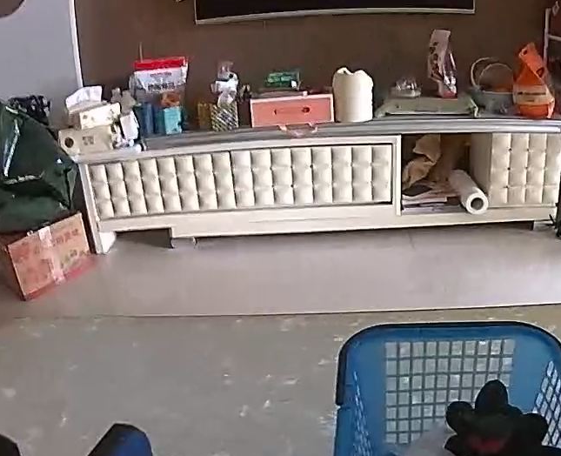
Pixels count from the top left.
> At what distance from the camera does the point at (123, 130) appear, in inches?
67.1 in from the camera.
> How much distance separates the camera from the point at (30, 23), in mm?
Looks like 1935 mm.
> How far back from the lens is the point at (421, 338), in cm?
I'd say 41.0 cm.
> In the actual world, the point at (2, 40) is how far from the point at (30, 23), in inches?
That's roughly 6.4 in.
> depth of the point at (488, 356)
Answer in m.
I'd estimate 0.403 m.
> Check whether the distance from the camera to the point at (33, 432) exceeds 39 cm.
Yep
